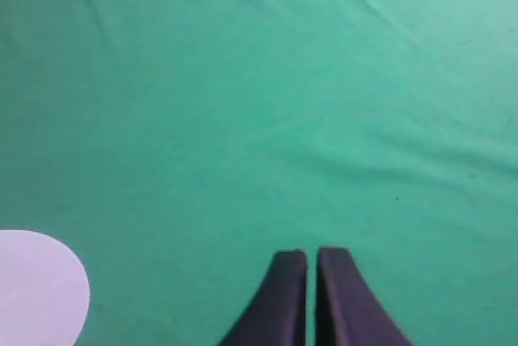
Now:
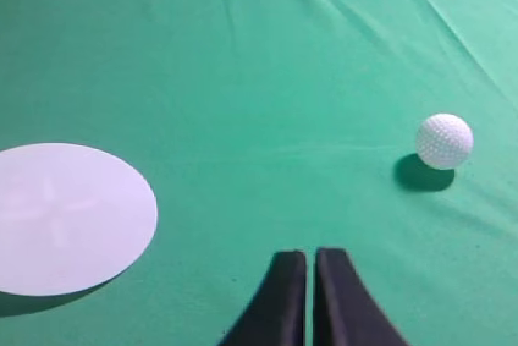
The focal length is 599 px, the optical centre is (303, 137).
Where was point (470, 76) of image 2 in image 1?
[355, 12]
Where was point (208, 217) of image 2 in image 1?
[137, 260]
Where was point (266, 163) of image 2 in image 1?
[180, 180]
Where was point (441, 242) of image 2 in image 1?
[364, 206]
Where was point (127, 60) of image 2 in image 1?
[7, 111]
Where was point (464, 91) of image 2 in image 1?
[353, 30]
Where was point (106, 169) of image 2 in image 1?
[21, 247]
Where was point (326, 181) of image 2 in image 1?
[242, 180]
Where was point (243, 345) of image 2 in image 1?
on the gripper
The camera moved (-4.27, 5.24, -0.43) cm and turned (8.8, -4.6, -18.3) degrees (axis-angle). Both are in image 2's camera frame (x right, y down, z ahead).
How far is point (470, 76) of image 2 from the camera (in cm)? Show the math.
In image 1: (355, 12)
Lens distortion: small
With the camera's turn undone = (355, 12) rotated by (-8.8, 4.6, 18.3) degrees = (424, 133)
Disparity in y = 133 - 76 = 57 px
Pixels from centre = 133 - 137 = -4 px
Depth = (focal length * move down - pixels from centre * move ahead) / disparity = (599 * 5.24 - (-4) * (-0.43)) / 57 = (3138.76 - 1.72) / 57 = 3137.04 / 57 = 55.0 cm
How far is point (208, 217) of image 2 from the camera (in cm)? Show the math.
In image 1: (137, 260)
Lens distortion: small
With the camera's turn undone = (137, 260) rotated by (-8.8, 4.6, 18.3) degrees = (137, 301)
Disparity in y = 301 - 217 = 84 px
Pixels from centre = 301 - 137 = 164 px
Depth = (focal length * move down - pixels from centre * move ahead) / disparity = (599 * 5.24 - 164 * (-0.43)) / 84 = (3138.76 - (-70.52)) / 84 = 3209.28 / 84 = 38.2 cm
